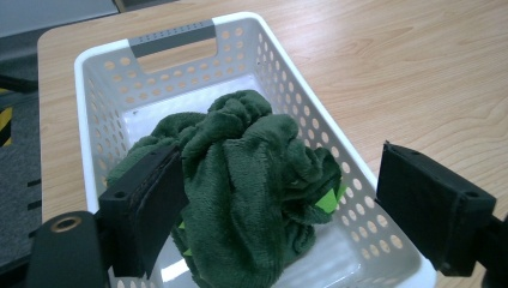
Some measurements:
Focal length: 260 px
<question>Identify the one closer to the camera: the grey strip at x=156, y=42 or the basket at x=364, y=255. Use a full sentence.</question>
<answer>When the grey strip at x=156, y=42 and the basket at x=364, y=255 are compared by distance to the camera, the closer is the basket.</answer>
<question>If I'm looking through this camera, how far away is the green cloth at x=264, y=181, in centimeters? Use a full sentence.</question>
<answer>The green cloth at x=264, y=181 appears at a camera distance of 13cm.</answer>
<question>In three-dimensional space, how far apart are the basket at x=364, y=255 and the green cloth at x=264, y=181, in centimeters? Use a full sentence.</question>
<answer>The distance of the basket at x=364, y=255 from the green cloth at x=264, y=181 is about 12cm.</answer>
